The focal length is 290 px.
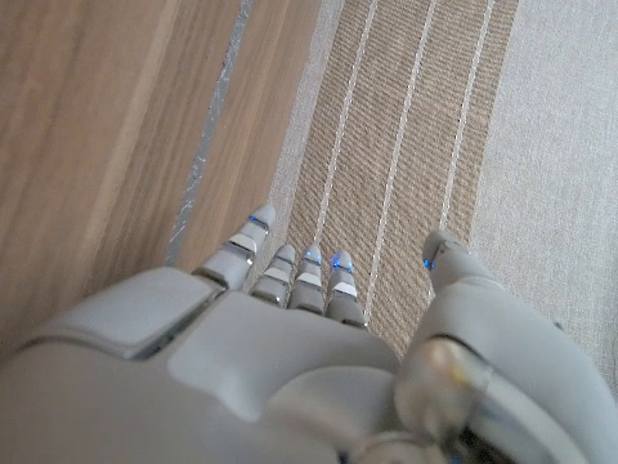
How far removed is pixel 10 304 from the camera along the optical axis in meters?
0.131

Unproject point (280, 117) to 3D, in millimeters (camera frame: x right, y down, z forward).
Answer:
(-42, -167, 470)

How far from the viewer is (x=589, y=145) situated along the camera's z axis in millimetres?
504

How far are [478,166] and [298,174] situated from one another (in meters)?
0.338

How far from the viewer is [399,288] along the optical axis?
493mm

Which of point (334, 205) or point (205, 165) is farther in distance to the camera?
point (334, 205)

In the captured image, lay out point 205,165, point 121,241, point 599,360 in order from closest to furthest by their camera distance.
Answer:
point 121,241, point 205,165, point 599,360

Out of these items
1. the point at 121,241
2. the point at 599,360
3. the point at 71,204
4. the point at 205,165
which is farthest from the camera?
the point at 599,360

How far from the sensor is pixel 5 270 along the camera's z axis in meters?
0.126

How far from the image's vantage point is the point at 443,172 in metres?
0.509

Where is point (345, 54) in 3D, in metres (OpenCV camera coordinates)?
(0.073, -0.310, 0.549)

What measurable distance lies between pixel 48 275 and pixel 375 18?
2.046 ft

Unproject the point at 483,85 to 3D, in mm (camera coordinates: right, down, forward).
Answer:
(340, -263, 525)

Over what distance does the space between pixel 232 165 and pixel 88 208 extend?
183 mm

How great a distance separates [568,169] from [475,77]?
0.244 m

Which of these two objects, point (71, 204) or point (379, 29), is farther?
point (379, 29)

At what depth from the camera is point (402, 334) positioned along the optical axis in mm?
486

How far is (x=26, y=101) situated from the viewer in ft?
0.389

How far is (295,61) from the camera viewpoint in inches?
18.76

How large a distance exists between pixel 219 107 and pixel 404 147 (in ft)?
1.197

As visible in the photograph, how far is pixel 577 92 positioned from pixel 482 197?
293mm

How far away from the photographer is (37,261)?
0.138 m

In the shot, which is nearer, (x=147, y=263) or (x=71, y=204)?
(x=71, y=204)
